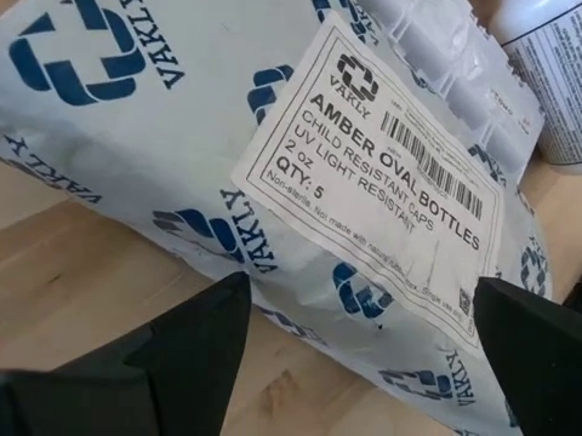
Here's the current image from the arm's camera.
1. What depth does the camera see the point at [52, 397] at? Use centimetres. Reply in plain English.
Estimated at 4 cm.
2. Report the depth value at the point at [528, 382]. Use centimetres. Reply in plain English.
About 8 cm.
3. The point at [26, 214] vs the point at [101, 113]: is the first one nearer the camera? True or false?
false
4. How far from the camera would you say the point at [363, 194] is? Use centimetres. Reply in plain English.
12 cm or so.
